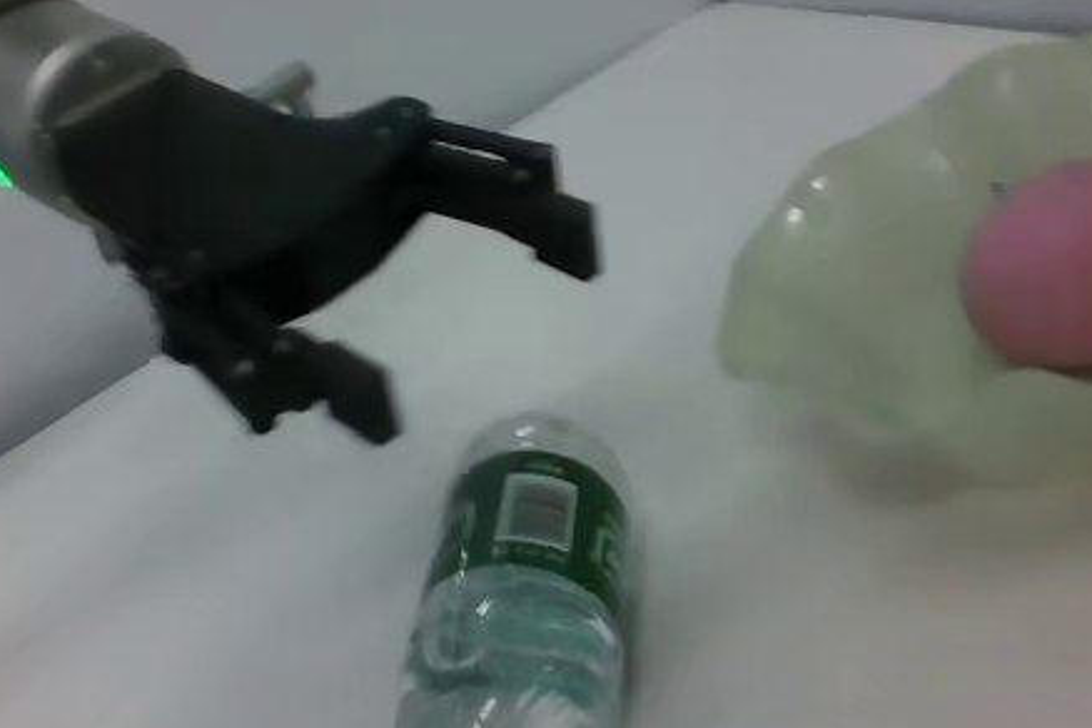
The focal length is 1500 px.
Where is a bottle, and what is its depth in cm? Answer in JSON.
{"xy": [519, 664], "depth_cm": 38.6}
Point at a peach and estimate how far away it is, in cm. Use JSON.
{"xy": [1080, 263], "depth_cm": 42.6}
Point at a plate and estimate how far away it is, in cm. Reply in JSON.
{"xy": [866, 340], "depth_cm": 49.9}
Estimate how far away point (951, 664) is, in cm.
38.8
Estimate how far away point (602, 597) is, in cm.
41.4
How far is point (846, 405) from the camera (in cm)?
44.0
